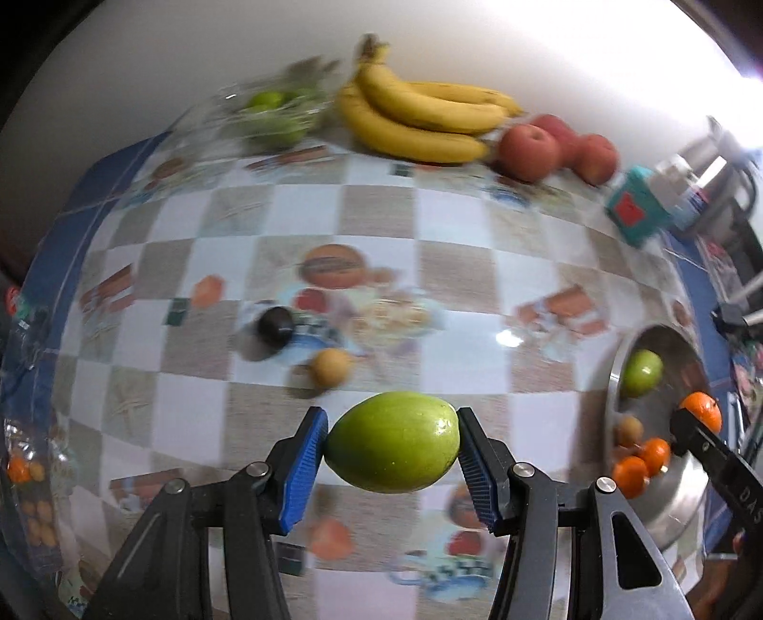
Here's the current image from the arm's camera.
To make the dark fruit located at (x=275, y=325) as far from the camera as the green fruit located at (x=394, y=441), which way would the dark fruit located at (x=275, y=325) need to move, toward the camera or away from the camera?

toward the camera

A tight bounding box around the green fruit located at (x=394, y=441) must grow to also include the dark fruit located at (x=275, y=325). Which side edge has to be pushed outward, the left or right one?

left

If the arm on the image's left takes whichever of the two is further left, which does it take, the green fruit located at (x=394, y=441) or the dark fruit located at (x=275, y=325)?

the dark fruit

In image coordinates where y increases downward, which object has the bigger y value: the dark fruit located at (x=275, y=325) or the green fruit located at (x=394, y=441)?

the green fruit

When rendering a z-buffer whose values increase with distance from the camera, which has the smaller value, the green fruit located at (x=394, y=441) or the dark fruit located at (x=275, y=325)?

the green fruit

